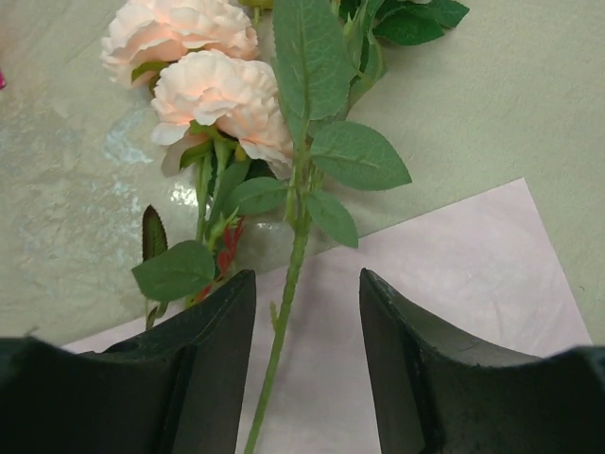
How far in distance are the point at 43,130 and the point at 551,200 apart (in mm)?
296

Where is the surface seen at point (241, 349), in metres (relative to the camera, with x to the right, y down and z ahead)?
(-0.022, 0.037, 0.117)

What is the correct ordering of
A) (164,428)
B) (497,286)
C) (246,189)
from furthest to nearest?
(497,286), (246,189), (164,428)

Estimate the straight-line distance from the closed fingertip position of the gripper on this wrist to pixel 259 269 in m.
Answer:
0.06

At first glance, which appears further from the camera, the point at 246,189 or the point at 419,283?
the point at 419,283

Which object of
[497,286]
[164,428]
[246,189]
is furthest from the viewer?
[497,286]

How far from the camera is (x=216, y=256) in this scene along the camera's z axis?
0.576 ft

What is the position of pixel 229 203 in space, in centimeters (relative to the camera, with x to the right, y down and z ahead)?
(-3.8, -1.4, 17.6)

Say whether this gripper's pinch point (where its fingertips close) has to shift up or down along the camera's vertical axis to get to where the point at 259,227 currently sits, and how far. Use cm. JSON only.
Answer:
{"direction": "up", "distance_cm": 2.1}

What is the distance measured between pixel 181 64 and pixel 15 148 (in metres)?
0.14

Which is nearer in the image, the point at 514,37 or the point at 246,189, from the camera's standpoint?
the point at 246,189

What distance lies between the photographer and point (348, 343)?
0.20m

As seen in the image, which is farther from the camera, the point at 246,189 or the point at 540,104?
the point at 540,104

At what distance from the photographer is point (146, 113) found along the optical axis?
0.714ft

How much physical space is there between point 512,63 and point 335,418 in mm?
218

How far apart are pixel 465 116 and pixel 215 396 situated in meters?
0.19

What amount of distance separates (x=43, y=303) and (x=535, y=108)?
301mm

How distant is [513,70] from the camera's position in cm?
20.4

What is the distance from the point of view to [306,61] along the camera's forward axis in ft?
0.42

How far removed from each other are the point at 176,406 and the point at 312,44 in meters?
0.11

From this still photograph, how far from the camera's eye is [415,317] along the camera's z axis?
0.09 metres

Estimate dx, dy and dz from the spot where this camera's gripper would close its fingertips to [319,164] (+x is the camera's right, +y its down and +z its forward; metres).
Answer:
(0.005, -0.047, 0.007)

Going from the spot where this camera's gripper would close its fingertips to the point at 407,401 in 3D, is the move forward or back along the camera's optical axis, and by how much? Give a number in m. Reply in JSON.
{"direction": "back", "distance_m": 0.073}

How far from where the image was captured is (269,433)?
0.657 ft

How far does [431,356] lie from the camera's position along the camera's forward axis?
0.211 feet

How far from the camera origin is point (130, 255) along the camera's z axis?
21.4cm

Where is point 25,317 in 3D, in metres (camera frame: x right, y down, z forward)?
(-0.167, 0.050, 0.216)
